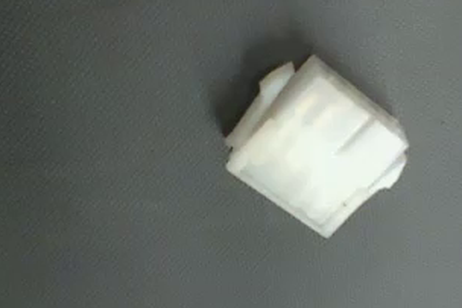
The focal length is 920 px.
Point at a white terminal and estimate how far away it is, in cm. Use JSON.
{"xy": [315, 144], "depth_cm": 16.7}
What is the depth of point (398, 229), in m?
0.191
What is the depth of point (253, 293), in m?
0.192
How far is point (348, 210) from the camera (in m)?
0.174
